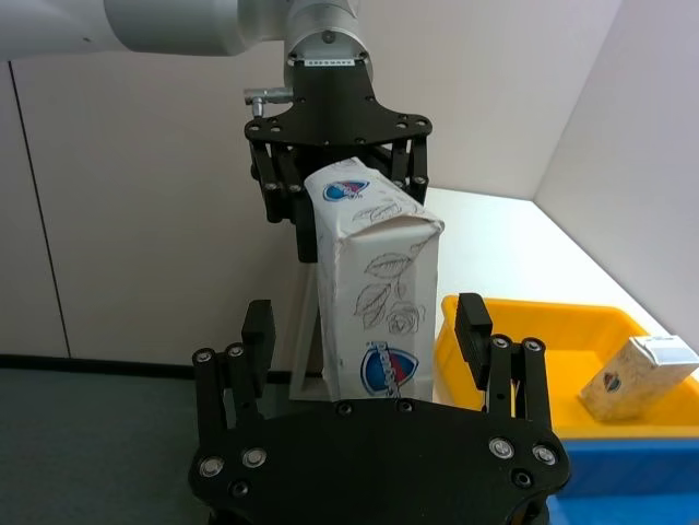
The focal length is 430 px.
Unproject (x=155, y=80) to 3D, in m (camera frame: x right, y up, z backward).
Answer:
(-0.345, 0.318, -0.750)

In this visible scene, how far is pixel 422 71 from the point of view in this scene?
31.84 inches

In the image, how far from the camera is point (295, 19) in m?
0.285

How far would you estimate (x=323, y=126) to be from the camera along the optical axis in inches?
8.14

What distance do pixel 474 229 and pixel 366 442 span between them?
29.68 inches

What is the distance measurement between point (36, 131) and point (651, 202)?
1.084 m

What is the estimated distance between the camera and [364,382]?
14.4 cm

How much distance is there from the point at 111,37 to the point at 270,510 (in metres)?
0.404

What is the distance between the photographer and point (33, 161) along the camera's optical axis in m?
0.815

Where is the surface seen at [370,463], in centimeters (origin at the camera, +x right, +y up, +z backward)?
(0.5, -4.9, -10.3)

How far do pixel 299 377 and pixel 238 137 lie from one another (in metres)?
0.676

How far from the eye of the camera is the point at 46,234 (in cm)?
90.9

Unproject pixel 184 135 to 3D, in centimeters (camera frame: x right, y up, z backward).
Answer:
(-31.7, 23.8, -80.9)

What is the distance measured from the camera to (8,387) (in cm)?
111.5

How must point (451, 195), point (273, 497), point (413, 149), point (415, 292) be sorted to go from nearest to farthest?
1. point (273, 497)
2. point (415, 292)
3. point (413, 149)
4. point (451, 195)

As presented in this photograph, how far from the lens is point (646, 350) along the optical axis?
40.4cm

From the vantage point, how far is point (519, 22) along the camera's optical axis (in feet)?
2.534

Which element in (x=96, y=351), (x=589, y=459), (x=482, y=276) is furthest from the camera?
(x=96, y=351)

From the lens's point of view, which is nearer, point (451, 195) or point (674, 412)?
point (674, 412)

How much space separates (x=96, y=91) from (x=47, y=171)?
0.203 metres

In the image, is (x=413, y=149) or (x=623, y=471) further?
(x=623, y=471)

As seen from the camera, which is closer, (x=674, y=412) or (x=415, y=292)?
(x=415, y=292)

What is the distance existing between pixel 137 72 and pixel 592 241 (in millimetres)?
889
